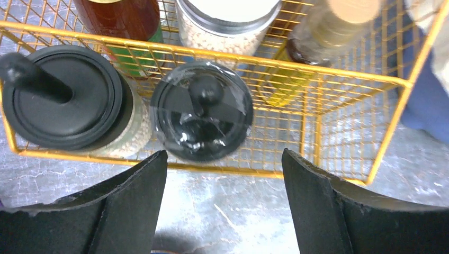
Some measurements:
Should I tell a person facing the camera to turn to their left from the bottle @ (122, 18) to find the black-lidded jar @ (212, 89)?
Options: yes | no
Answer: yes
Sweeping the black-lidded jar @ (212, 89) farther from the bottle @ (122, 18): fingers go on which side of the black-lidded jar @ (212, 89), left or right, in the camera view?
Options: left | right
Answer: left
